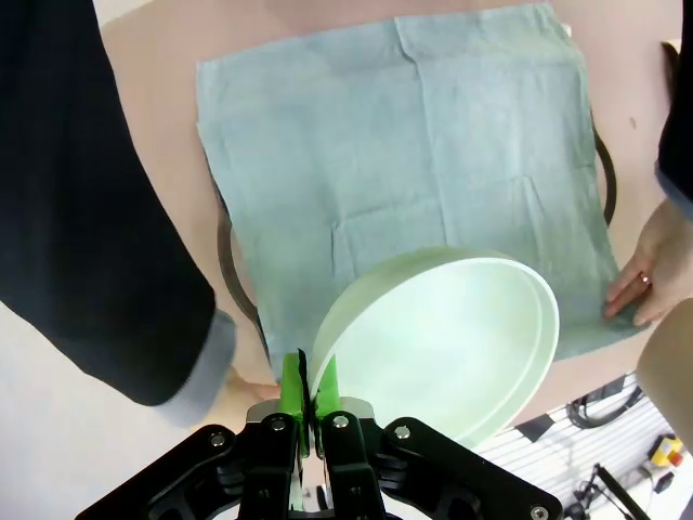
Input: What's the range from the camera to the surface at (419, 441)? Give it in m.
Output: Approximately 0.099 metres.
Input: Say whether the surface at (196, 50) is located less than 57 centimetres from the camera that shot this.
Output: Yes.
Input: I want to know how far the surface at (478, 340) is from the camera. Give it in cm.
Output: Approximately 17.9 centimetres.
